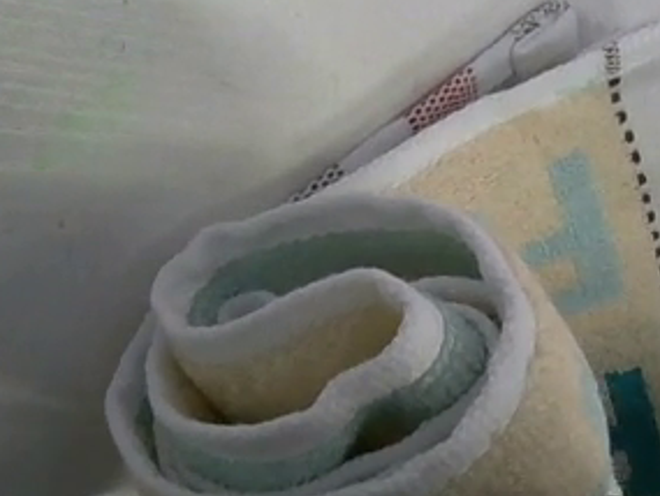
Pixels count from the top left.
How far does point (x=184, y=307) sit from point (x=93, y=334), in millimeters? Tell me briefly.

I'd say 28mm.

Camera-to-cream towel seen at (x=350, y=469) range, in millimeters? Tell me briefly.

109mm, roughly.

How far from the camera would you say point (x=390, y=378) is, in millimeters? Tell me briefly.

Estimated at 108mm.

Length of the straight line joining point (x=327, y=246) and the cream towel seen at (x=350, y=469), in millimeters? Tell me briefly.

They're about 32mm apart.

What's the 3D distance point (x=367, y=256) to point (x=79, y=158), in millimeters? Tell me briefly.

approx 41mm

